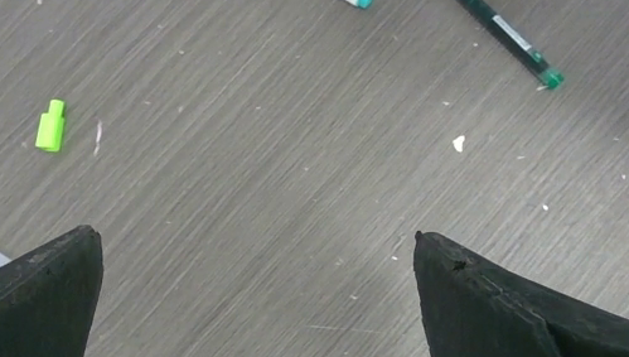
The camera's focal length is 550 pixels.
Point 593,232 sits 0.335 meters from the camera.
The z-distance from the camera to the bright green cap at 51,125 is 0.357 meters.
The camera's distance to point 357,163 comes out to 0.351 meters.
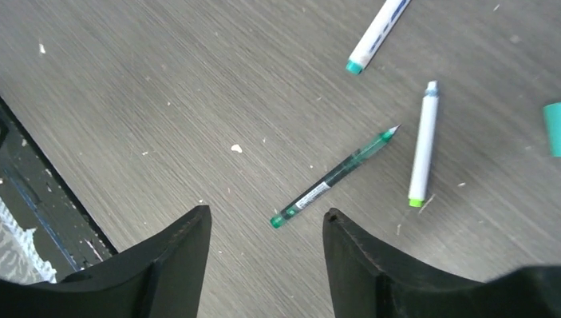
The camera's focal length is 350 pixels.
The green-ended white pen at 422,145 sits 0.226 meters from the camera.
The z-distance from the camera to the teal-ended white pen at 384,21 is 0.230 meters.
The camera's distance to the dark green pen at 334,178 comes out to 0.251 meters.
